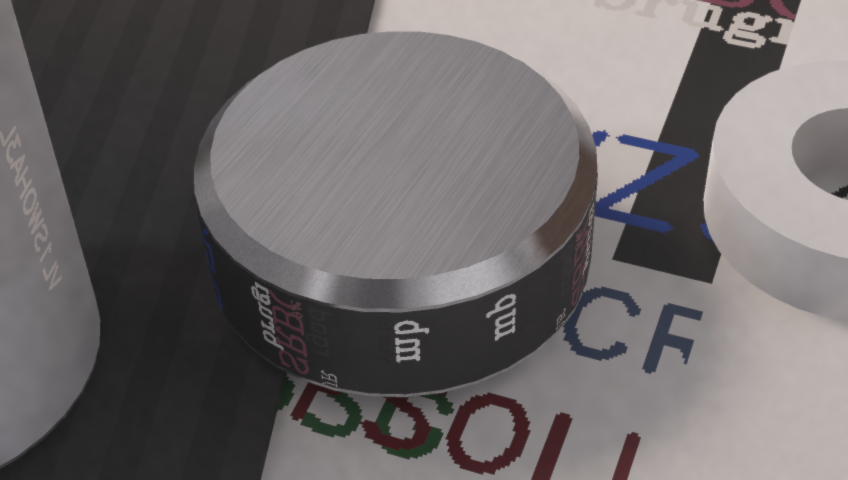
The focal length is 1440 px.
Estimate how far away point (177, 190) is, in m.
0.34
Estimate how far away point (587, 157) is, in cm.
29.8
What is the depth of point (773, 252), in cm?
30.9
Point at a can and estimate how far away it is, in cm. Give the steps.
Position in the image: (397, 212)
Opposite edges: (198, 214), (594, 214)
Size in the image = 594 - 198 = 396 px
Actual size ~ 8.1 cm
Depth = focal length * actual size / size in the image = 1440 * 8.1 / 396 = 29.5 cm
